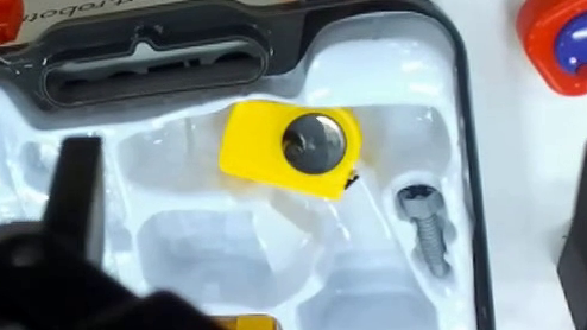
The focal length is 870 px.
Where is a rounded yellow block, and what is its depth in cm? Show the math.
Location: (267, 145)
Edges: (223, 128), (358, 159)
Apparent span = sqrt((358 - 223)**2 + (159 - 128)**2) = 139 px
Real span ~ 6.5 cm
Depth = focal length * real span / apparent span = 870 * 6.5 / 139 = 40.7 cm
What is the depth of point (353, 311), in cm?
47.3
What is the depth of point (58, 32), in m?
0.41
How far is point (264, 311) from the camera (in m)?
0.45
